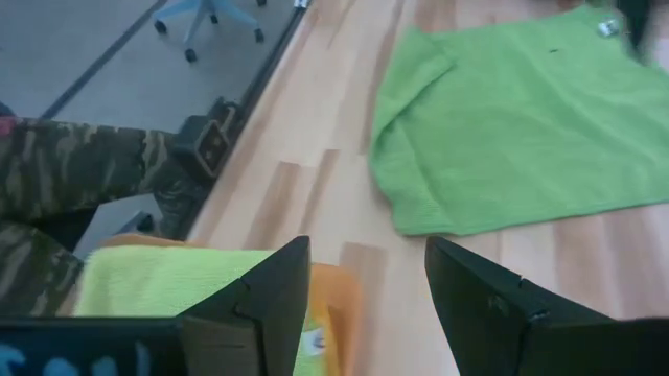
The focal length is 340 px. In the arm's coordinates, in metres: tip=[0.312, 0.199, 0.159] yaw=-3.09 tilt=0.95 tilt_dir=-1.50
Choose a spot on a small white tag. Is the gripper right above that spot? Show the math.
Small white tag: at (315, 335)
Where the gripper would land: (358, 338)
Offset right in the picture ~ -0.028 m
Offset up in the picture ~ -0.004 m
Picture right, in the arm's axes = (cos(yaw), sin(yaw)) = (cos(-3.09), sin(-3.09)) = (-0.999, -0.052)
Picture up, in the arm's axes = (-sin(yaw), cos(yaw)) = (0.052, -0.999)
Move = offset right * picture right + offset up * picture up = -0.028 * (-0.999, -0.052) + (-0.004) * (0.052, -0.999) = (0.028, 0.005) m
Target = tip + move = (0.312, 0.199) + (0.028, 0.005) = (0.340, 0.204) m
Length of the move = sqrt(0.028**2 + 0.005**2) = 0.028 m
Lined up (within 0.02 m)? 0.028 >= 0.02, so no
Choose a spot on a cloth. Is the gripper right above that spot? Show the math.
Cloth: at (521, 130)
Where the gripper would land: (358, 338)
Offset right in the picture ~ 0.182 m
Offset up in the picture ~ 0.211 m
Picture right, in the arm's axes = (cos(yaw), sin(yaw)) = (cos(-3.09), sin(-3.09)) = (-0.999, -0.052)
Picture up, in the arm's axes = (-sin(yaw), cos(yaw)) = (0.052, -0.999)
Move = offset right * picture right + offset up * picture up = 0.182 * (-0.999, -0.052) + 0.211 * (0.052, -0.999) = (-0.171, -0.220) m
Target = tip + move = (0.312, 0.199) + (-0.171, -0.220) = (0.141, -0.021) m
Length of the move = sqrt((-0.171)**2 + (-0.220)**2) = 0.279 m
Lined up (within 0.02 m)? 0.279 >= 0.02, so no
